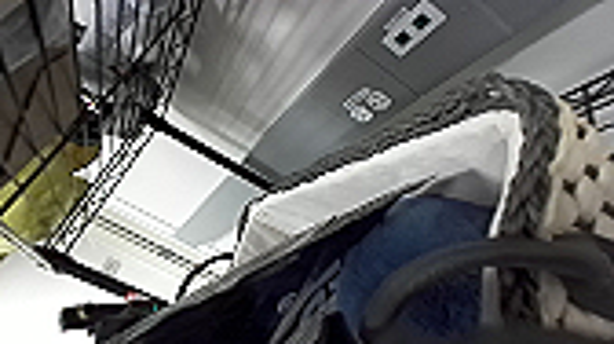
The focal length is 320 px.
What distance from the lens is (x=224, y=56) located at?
1.803 ft

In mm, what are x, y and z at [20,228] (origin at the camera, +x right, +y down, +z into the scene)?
(-334, 65, 380)

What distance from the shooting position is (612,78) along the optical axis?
1.204ft

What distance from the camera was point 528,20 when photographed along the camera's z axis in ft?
1.043

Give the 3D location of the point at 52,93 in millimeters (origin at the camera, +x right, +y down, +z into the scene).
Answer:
(-212, -70, 274)

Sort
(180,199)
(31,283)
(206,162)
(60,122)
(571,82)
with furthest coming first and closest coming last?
(31,283), (180,199), (206,162), (571,82), (60,122)

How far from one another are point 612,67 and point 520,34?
0.107m

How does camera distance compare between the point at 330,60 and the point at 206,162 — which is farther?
the point at 206,162

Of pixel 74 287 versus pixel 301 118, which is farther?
pixel 74 287

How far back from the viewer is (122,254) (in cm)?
245.4

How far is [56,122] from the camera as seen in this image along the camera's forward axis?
297mm

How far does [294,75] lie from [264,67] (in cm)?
5.3

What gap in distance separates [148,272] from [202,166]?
2014 millimetres

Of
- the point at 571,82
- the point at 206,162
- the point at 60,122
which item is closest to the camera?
the point at 60,122

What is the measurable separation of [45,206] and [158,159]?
534mm

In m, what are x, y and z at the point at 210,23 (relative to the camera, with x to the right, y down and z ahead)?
(-0.140, -0.240, 0.505)

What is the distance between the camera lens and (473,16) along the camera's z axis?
0.319 meters

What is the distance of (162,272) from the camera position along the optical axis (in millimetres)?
2502

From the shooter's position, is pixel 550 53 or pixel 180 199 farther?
pixel 180 199

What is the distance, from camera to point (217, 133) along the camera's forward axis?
2.434 feet

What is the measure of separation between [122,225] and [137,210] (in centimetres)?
120.9

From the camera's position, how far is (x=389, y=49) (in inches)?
14.86

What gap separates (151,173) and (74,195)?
1.865 feet
